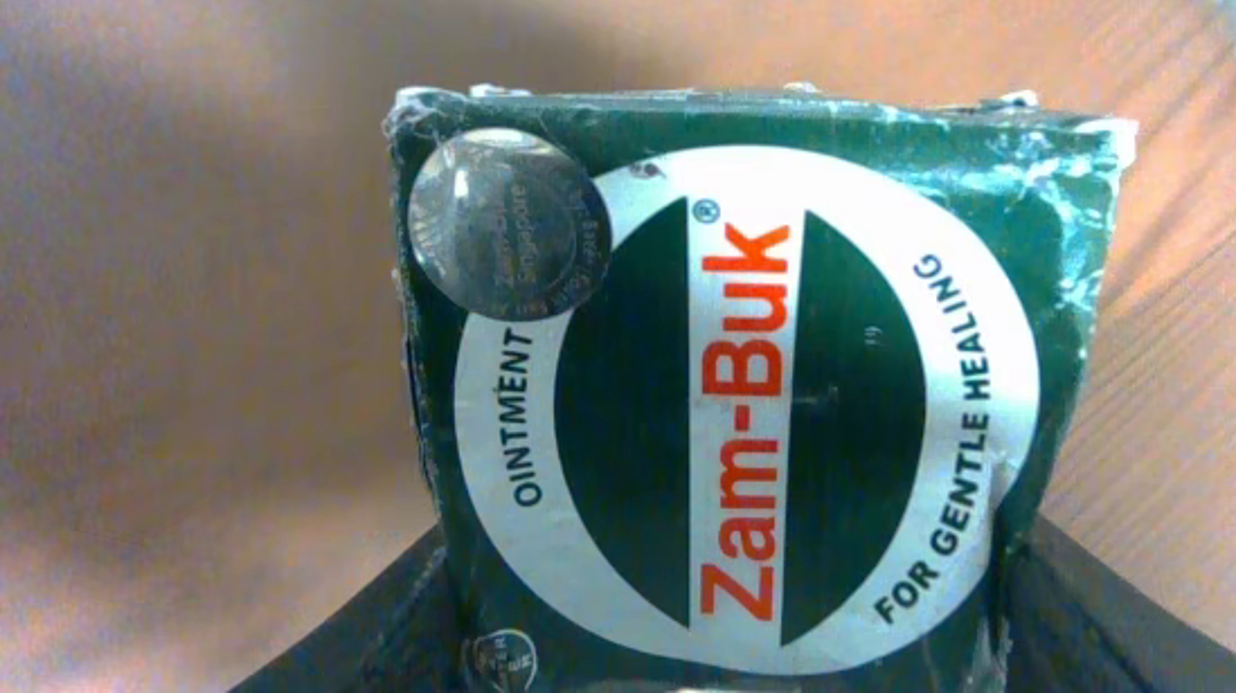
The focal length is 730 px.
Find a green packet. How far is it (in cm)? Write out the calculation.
Pixel: (748, 289)
Opposite edges: (413, 389), (1077, 389)
Span in the image = 1077 - 413 = 664 px
Real span ≈ 6.6 cm
Distance from the camera = focal length * real span / span in the image = 730 * 6.6 / 664 = 7.3 cm
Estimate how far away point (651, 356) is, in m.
0.07
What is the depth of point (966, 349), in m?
0.07
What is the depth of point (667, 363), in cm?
7.1
